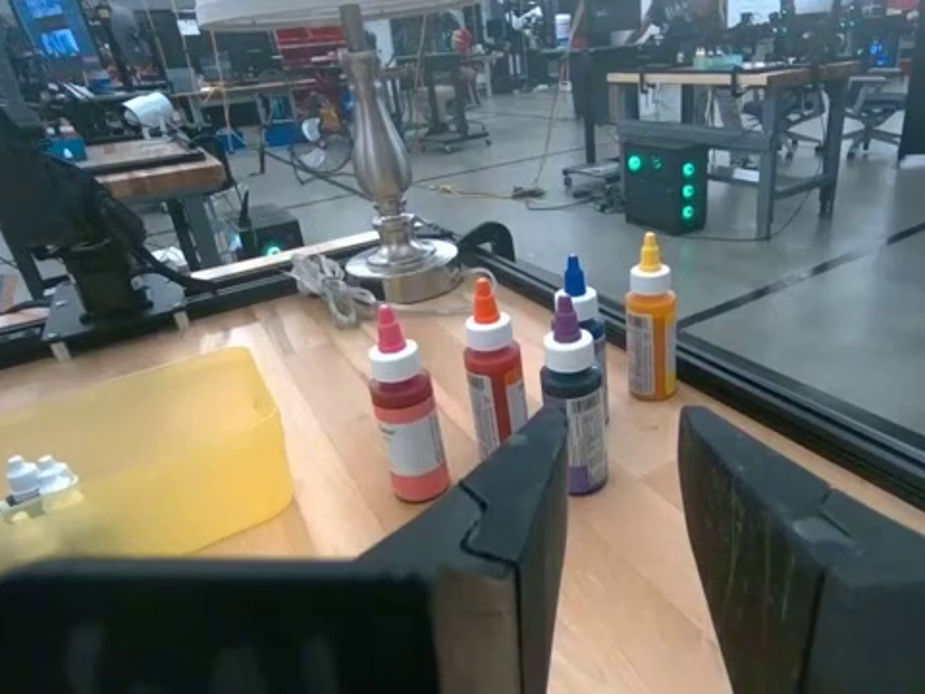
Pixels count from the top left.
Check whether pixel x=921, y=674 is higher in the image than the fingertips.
No.
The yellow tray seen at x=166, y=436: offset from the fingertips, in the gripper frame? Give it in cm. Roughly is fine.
28 to the left, 15 down and 29 forward
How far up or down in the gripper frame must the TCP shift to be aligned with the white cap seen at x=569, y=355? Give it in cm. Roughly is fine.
7 down
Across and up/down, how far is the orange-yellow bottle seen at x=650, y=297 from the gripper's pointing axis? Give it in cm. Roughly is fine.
5 to the right and 6 down
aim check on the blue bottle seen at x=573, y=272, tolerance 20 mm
No.
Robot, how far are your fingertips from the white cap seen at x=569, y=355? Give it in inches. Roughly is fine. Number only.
9
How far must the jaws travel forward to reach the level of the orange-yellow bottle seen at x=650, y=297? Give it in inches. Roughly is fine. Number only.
12
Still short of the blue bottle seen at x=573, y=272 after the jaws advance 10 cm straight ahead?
Yes.
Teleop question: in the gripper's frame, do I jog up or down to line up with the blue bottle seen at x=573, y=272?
down
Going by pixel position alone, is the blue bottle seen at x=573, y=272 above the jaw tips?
Yes.
